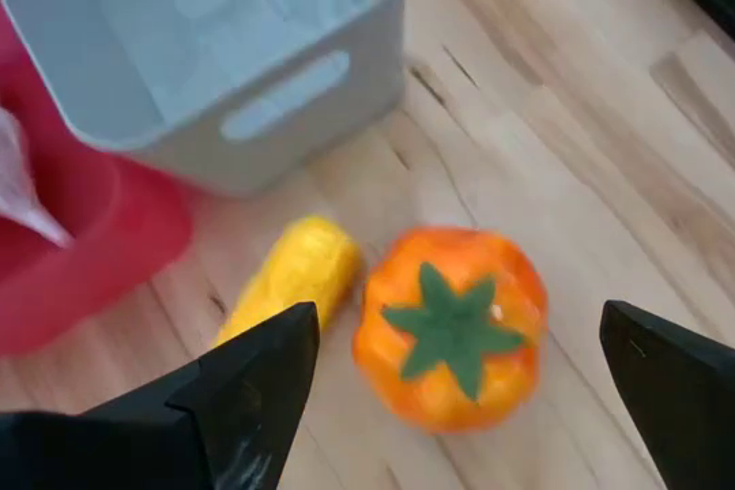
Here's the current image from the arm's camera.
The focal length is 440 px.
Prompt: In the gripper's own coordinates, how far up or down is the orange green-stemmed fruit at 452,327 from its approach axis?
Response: down 2.2 cm

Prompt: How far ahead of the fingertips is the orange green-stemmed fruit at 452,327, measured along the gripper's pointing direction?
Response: 3.6 cm

